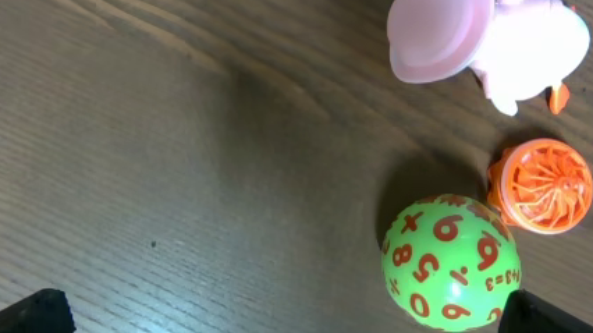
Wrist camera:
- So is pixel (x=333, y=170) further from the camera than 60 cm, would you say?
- No
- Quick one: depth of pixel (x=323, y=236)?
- 25.9 cm
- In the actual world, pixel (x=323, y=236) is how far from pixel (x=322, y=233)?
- 0.2 cm
